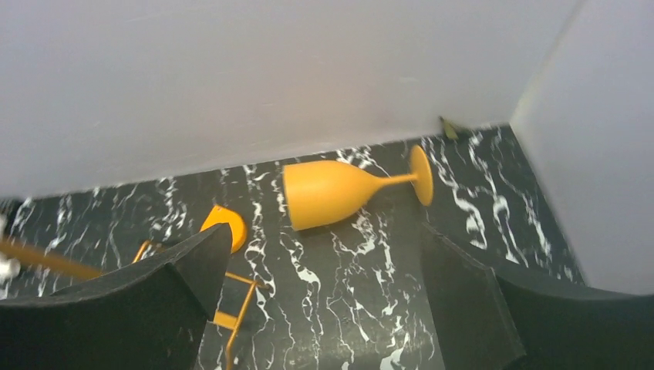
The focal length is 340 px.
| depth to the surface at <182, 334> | 3.9 inches |
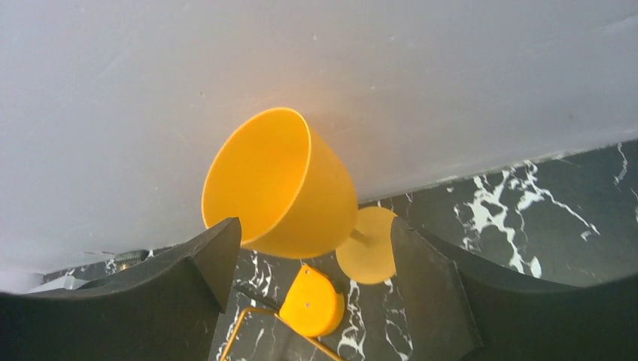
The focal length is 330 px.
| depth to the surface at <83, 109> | 8.9 inches |
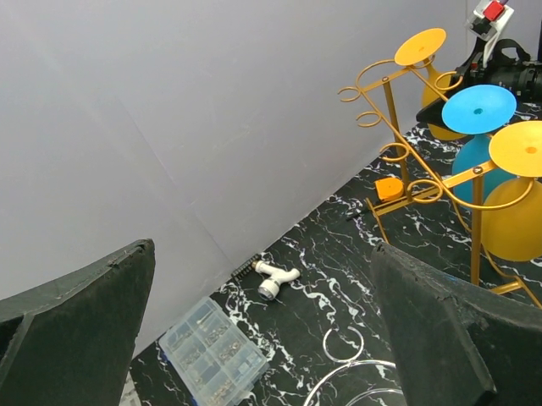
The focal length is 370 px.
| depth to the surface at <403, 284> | 4.6 inches |
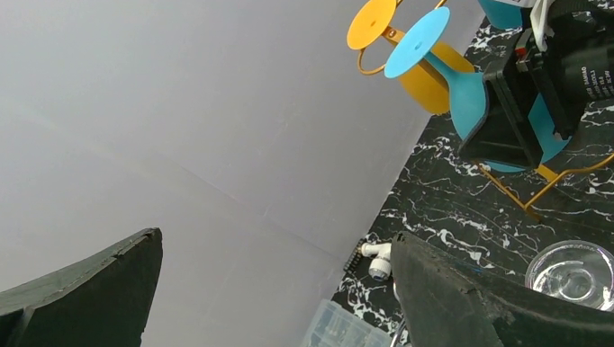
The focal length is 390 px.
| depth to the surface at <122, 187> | 24.2 inches |
